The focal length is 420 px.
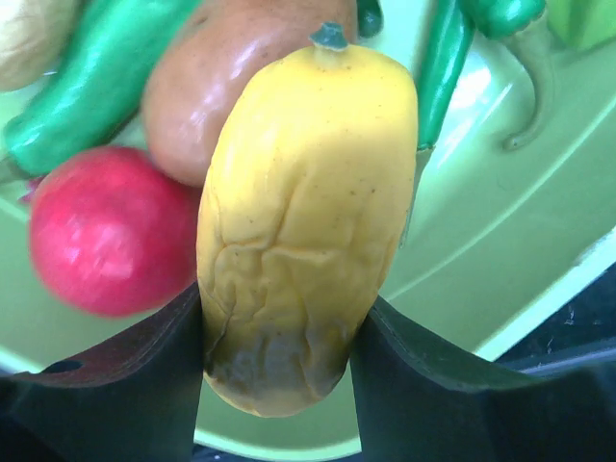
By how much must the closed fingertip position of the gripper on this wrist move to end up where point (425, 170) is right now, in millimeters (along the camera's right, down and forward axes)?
(62, -47, 38)

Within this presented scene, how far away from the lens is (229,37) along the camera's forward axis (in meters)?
0.111

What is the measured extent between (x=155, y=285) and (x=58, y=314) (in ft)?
0.241

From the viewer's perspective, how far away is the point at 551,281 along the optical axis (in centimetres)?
13.5

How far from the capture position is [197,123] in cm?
11.8

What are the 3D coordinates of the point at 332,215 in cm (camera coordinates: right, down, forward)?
(0.5, -0.3, 8.5)

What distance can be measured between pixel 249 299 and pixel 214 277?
0.010 m

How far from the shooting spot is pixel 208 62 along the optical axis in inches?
4.46

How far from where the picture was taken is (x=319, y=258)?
0.090m

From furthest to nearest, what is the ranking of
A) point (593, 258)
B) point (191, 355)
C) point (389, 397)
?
point (593, 258) → point (191, 355) → point (389, 397)

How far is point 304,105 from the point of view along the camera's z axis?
7.8 centimetres

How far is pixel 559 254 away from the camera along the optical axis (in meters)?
0.137

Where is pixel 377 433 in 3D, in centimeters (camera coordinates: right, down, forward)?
(1.5, 4.5, 9.3)

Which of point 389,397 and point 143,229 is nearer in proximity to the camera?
point 389,397

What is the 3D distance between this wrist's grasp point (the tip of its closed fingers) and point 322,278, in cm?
5.8

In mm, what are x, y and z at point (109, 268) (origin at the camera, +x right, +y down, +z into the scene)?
(-66, 12, 135)

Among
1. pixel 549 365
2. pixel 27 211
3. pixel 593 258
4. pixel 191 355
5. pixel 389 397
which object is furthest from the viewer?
pixel 549 365

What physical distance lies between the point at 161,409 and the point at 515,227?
0.134 meters

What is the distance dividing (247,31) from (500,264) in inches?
4.62

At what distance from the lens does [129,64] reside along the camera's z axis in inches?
5.82

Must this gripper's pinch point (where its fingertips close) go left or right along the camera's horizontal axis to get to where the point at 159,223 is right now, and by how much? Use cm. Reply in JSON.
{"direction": "left", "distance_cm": 4.0}

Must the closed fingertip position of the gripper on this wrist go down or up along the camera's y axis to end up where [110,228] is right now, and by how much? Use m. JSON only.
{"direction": "up", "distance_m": 0.021}

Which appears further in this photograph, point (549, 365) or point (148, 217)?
point (549, 365)

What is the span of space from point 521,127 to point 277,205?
0.416ft

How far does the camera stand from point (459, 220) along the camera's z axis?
0.179m

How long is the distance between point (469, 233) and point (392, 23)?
0.087 metres
